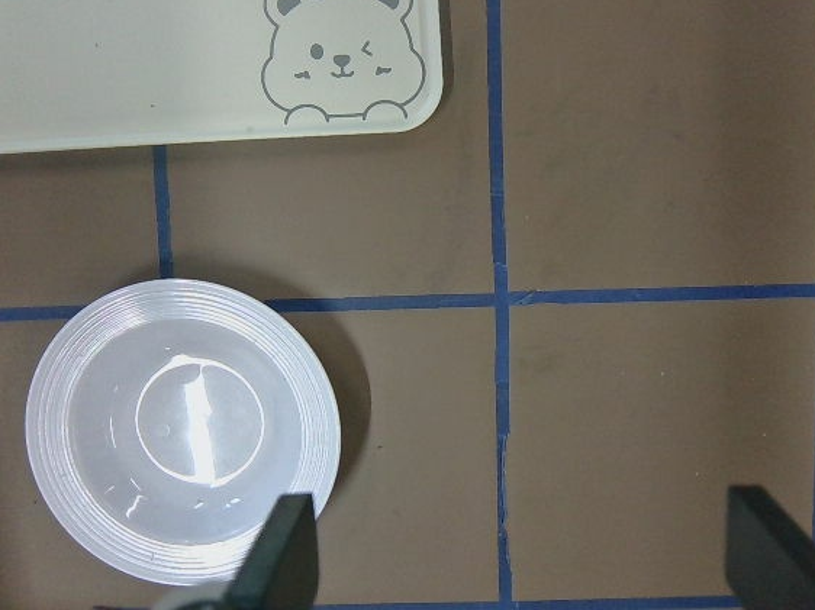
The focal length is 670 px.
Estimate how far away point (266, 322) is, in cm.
46.8
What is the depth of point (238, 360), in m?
0.488
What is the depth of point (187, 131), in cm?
48.5
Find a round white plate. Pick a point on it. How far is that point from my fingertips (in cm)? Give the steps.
Where the fingertips would meet: at (516, 504), depth ≈ 16.0 cm
Round white plate: at (60, 467), depth ≈ 48.1 cm
Forward = object depth - fingertip depth = 48.1 - 16.0 = 32.1 cm
Right of the fingertips ≈ -30.3 cm
Down from the fingertips ≈ 8.9 cm
Straight-line distance = √(forward² + right² + down²) = √(32.1² + (-30.3)² + 8.9²) = 45.0 cm
